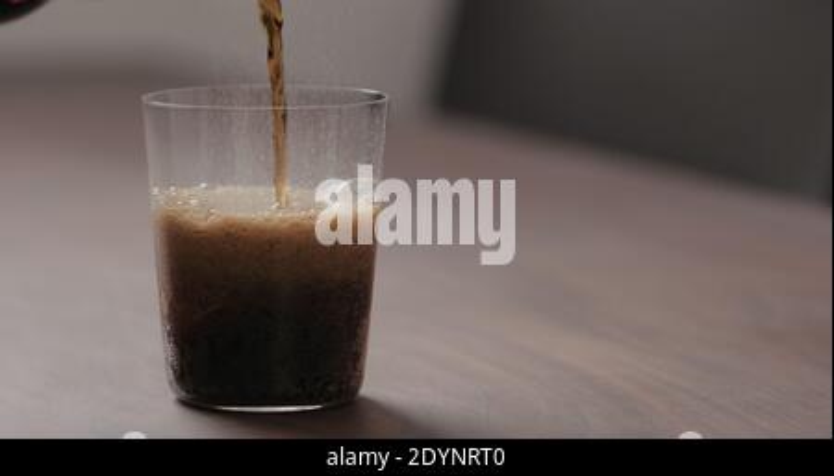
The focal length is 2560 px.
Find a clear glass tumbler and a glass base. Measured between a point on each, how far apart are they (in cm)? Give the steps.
Clear glass tumbler: at (258, 245), depth ≈ 81.1 cm
Glass base: at (262, 408), depth ≈ 81.9 cm
Difference across the image ≈ 5.2 cm
Depth difference = 81.9 − 81.1 = 0.8 cm
Straight-line distance = √(difference across the image² + depth difference²) = √(5.2² + 0.8²) = 5.3 cm
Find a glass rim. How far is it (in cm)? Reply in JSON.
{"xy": [197, 106], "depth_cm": 81.1}
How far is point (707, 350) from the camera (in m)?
0.95
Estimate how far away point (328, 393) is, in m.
0.83
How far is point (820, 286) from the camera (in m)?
1.09
